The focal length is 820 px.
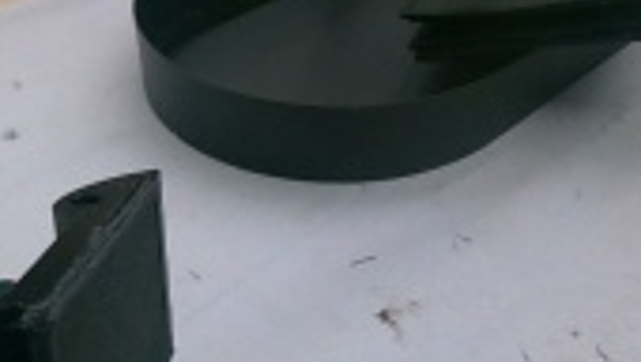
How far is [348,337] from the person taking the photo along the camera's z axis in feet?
0.724

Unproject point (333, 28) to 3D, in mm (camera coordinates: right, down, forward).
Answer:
(6, -65, 356)

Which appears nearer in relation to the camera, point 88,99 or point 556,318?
point 556,318

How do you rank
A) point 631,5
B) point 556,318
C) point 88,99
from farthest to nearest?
1. point 88,99
2. point 631,5
3. point 556,318

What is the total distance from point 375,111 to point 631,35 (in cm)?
9.5

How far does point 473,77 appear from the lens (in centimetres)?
32.6

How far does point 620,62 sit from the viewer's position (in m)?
0.334

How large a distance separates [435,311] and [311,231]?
49 mm

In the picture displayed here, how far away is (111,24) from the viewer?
361 mm

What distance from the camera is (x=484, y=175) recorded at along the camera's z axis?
0.277 m

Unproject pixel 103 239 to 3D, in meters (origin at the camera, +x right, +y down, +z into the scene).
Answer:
(-0.023, 0.006, 0.090)

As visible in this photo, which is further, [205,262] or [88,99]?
[88,99]

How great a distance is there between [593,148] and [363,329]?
0.119 metres

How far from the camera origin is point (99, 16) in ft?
1.206

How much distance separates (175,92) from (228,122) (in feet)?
0.079

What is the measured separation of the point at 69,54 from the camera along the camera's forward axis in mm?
342

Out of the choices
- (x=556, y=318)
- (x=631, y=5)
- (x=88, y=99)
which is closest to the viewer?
(x=556, y=318)

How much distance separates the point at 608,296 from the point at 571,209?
0.039 metres

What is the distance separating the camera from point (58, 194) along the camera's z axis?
0.270m

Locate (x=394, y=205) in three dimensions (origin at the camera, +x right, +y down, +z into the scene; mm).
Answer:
(24, 8, 264)

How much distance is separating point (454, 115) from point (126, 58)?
0.145m

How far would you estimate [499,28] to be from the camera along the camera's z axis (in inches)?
11.27

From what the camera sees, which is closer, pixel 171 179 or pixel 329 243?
pixel 329 243
